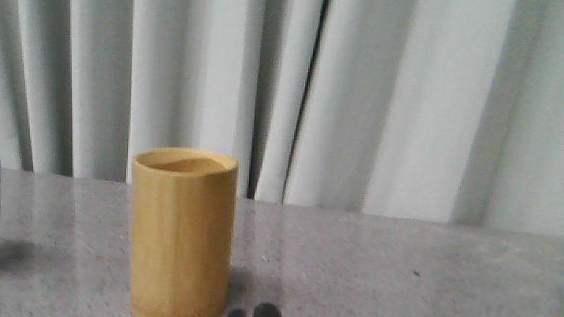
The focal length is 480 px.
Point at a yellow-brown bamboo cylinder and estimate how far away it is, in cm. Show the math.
Position in the image: (184, 186)
Edge pixels: (130, 236), (231, 240)
Apparent size = √((231 - 130)² + (240 - 236)²) = 101 px
Actual size ≈ 7.5 cm
Distance from the camera = focal length · actual size / apparent size = 480 · 7.5 / 101 = 35.6 cm
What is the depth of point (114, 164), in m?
0.763
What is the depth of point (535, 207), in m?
0.684
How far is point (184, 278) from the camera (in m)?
0.354
